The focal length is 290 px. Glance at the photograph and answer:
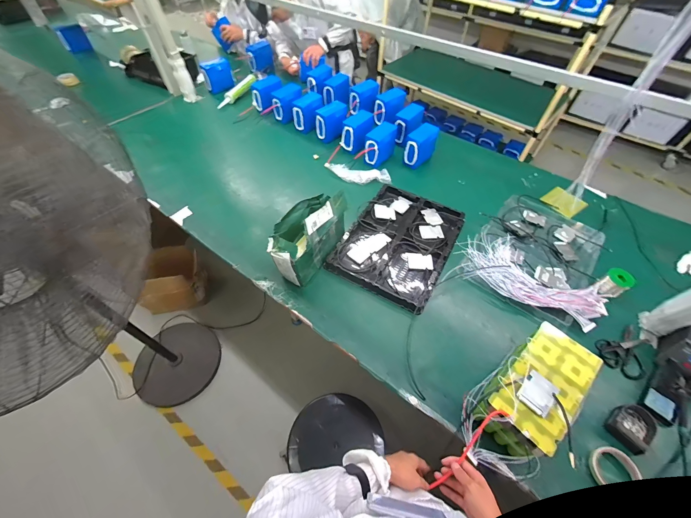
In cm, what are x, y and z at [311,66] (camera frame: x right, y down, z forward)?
(-19.4, -109.6, 167.0)

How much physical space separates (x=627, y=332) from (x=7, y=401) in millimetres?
1585

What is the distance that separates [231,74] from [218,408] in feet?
5.791

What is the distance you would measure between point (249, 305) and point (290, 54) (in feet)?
5.060

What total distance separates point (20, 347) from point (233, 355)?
0.874 m

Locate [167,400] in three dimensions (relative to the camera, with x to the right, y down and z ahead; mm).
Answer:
(-813, 644, 1334)

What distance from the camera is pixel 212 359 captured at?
1457mm

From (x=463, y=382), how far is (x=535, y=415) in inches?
7.87

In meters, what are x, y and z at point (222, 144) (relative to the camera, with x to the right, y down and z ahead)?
(-0.632, -0.586, 1.500)

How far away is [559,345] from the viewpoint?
0.698m

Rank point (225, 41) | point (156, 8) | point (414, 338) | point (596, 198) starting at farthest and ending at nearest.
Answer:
point (225, 41), point (156, 8), point (596, 198), point (414, 338)

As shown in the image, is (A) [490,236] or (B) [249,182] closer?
(A) [490,236]

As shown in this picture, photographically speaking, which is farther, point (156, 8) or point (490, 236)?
point (156, 8)

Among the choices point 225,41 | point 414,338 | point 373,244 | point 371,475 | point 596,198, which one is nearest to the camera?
point 371,475

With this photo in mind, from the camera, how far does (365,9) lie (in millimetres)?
2060

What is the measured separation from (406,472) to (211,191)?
3.991ft

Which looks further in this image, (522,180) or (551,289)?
(522,180)

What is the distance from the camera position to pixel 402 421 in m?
1.381

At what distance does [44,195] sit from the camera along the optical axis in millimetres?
685

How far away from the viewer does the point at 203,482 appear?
117.6cm

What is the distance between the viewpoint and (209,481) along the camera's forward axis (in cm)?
118.2

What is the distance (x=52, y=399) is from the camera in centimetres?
143.7

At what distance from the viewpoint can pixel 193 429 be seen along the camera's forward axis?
50.22 inches
